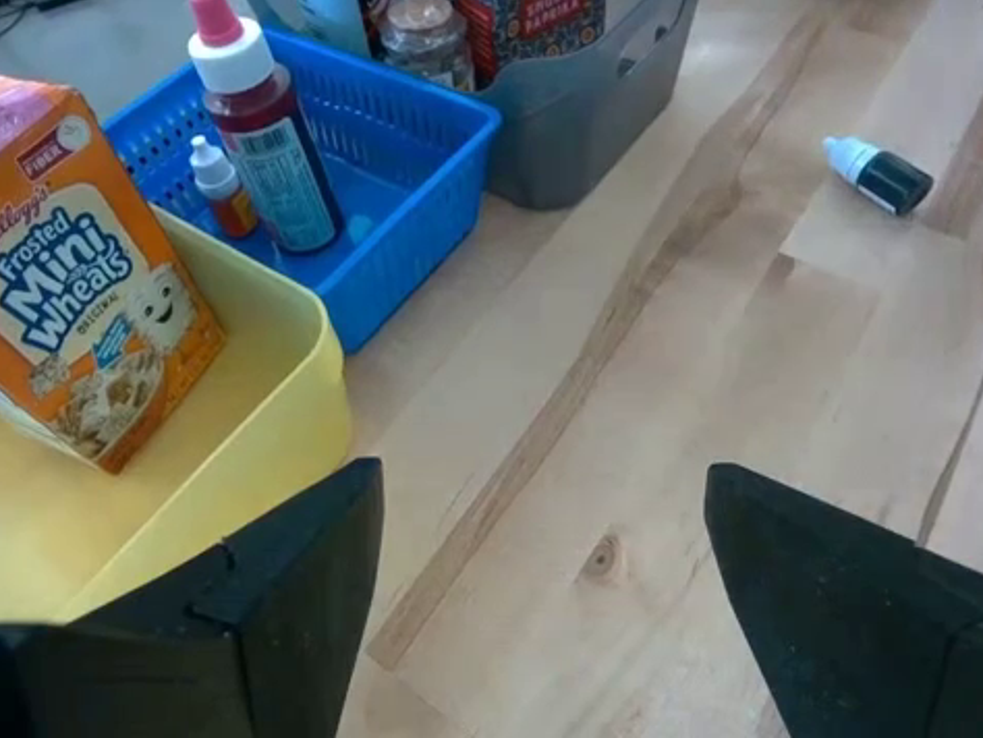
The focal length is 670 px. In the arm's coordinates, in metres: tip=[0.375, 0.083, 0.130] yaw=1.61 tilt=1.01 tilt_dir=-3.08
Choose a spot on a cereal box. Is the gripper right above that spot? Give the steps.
Cereal box: at (34, 262)
Spot straight below the gripper: (540, 674)
Error right in the picture ≈ -0.144 m
Error up in the picture ≈ 0.092 m
Picture right, in the arm's axes = (cos(yaw), sin(yaw)) = (cos(1.61), sin(1.61)) = (-0.039, 0.999)
Picture up, in the arm's axes = (-sin(yaw), cos(yaw)) = (-0.999, -0.039)
Move = error right × picture right + error up × picture up = -0.144 × (-0.039, 0.999) + 0.092 × (-0.999, -0.039) = (-0.086, -0.147) m
New position = tip + move = (0.375, 0.083) + (-0.086, -0.147) = (0.289, -0.064) m
Distance to move = √((-0.086)² + (-0.147)²) = 0.170 m
Lined up (within 0.02 m)? 0.170 ≥ 0.02, so no
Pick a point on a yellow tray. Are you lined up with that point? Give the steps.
Yellow tray: at (67, 533)
Spot straight below the gripper: (540, 674)
Error right in the picture ≈ -0.170 m
Error up in the picture ≈ 0.051 m
Picture right, in the arm's axes = (cos(yaw), sin(yaw)) = (cos(1.61), sin(1.61)) = (-0.039, 0.999)
Picture up, in the arm's axes = (-sin(yaw), cos(yaw)) = (-0.999, -0.039)
Move = error right × picture right + error up × picture up = -0.170 × (-0.039, 0.999) + 0.051 × (-0.999, -0.039) = (-0.044, -0.172) m
New position = tip + move = (0.375, 0.083) + (-0.044, -0.172) = (0.331, -0.089) m
Distance to move = √((-0.044)² + (-0.172)²) = 0.178 m
Lined up (within 0.02 m)? 0.178 ≥ 0.02, so no
